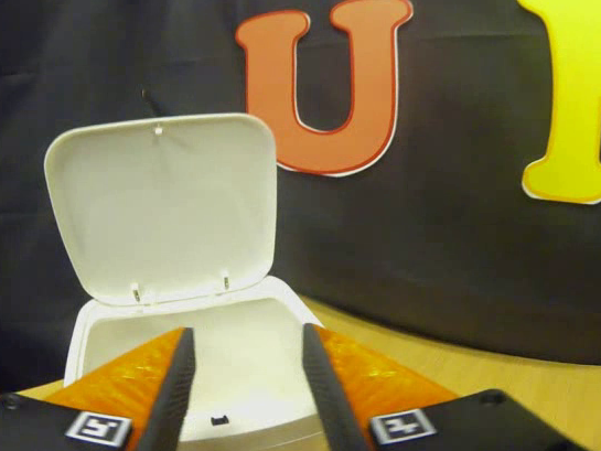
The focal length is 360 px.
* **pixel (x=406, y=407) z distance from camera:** 8.7 centimeters
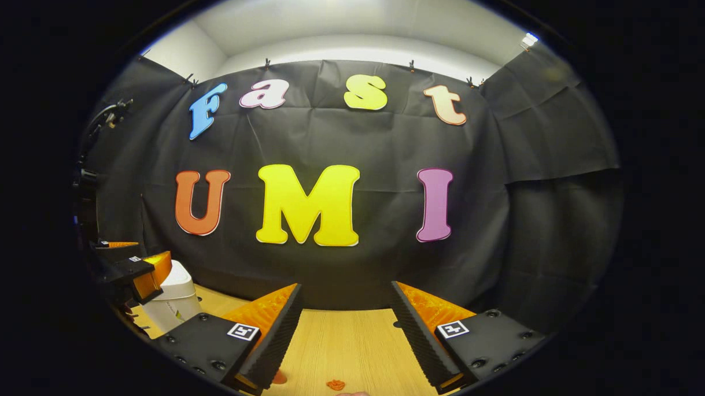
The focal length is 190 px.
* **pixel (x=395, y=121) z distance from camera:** 71.6 centimeters
